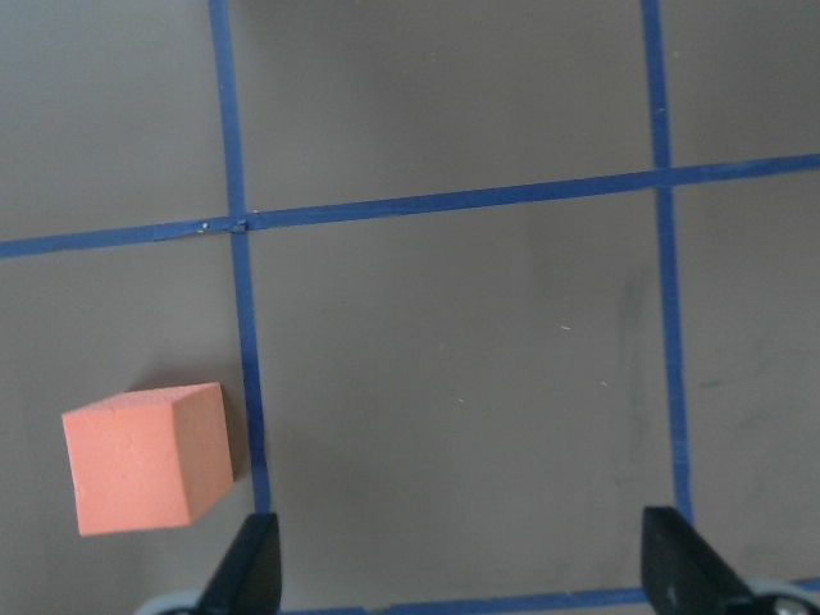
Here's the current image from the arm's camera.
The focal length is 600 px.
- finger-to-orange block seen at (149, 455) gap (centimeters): 19.1
